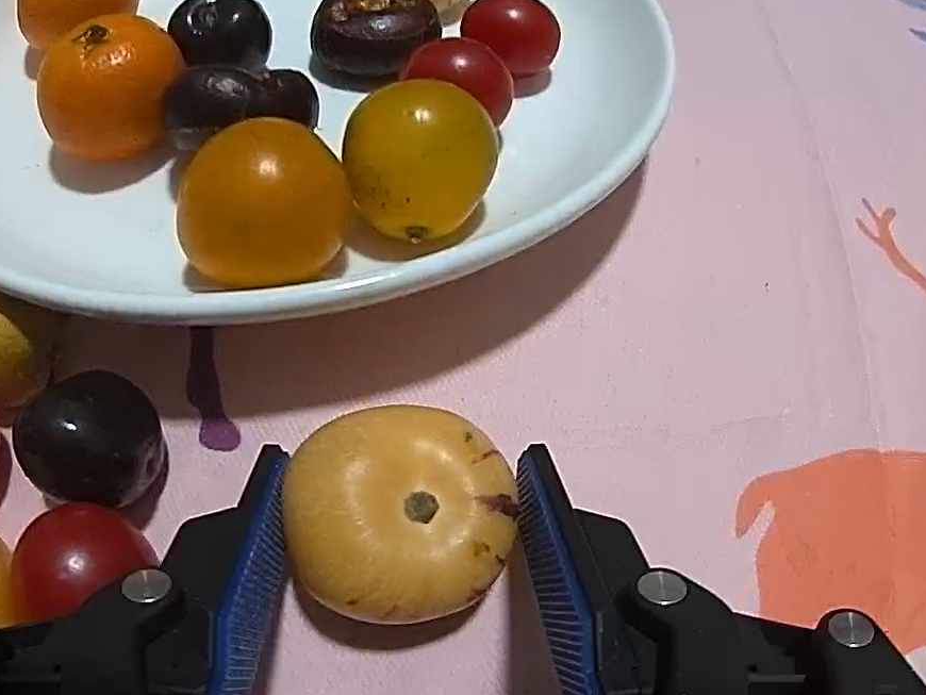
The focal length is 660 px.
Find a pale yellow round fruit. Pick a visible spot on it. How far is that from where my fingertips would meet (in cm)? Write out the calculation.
Where the fingertips would meet: at (413, 478), depth ≈ 12.9 cm
Pale yellow round fruit: at (400, 512), depth ≈ 10.1 cm
Forward = object depth - fingertip depth = 10.1 - 12.9 = -2.8 cm
Right of the fingertips ≈ -0.2 cm
Down from the fingertips ≈ -0.2 cm
Total distance = sqrt(forward^2 + right^2 + down^2) = sqrt((-2.8)^2 + (-0.2)^2 + (-0.2)^2) = 2.8 cm
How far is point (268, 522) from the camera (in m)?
0.101
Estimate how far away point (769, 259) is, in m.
0.174
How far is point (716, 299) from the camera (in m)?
0.164
